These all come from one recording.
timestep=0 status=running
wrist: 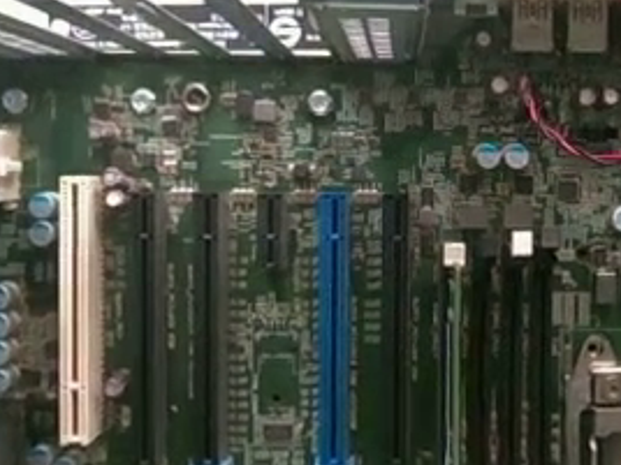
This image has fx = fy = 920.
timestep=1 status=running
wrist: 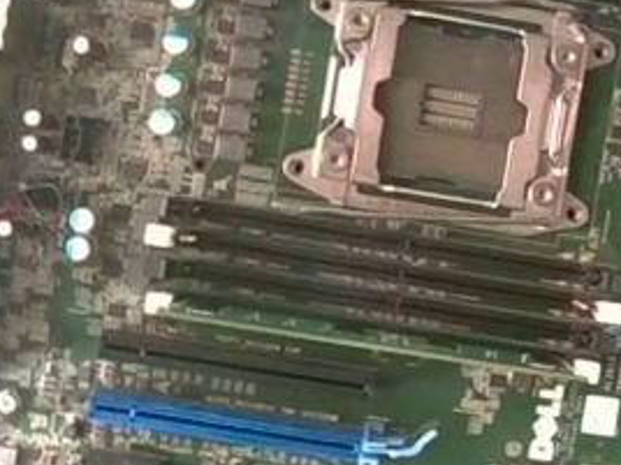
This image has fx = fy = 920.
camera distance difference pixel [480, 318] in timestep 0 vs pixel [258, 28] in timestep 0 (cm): 6.0
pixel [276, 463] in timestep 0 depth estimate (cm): 31.9
